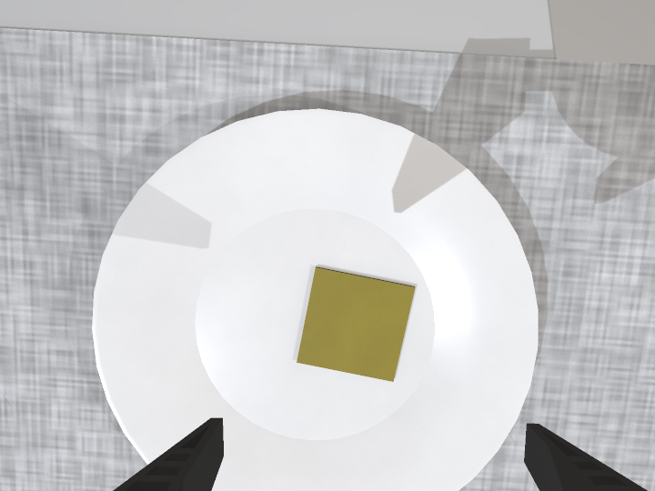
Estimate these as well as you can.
Distance between the tile at column 355, row 324 and the plate at column 245, row 295 please
Measure in centimeters.
Answer:
Approximately 6.3 cm.
distance the spot at pixel column 496, row 373 and the spot at pixel column 174, row 434
Measure in centimeters.
Answer:
Roughly 18.0 cm in a straight line.
Depth estimate for the tile at column 355, row 324, please. Measure in centimeters.
Answer:
About 25.9 cm.
Looking at this photo, what's the depth of the plate at column 245, row 295, in centimeters?
Answer:
I'd estimate 26.1 cm.
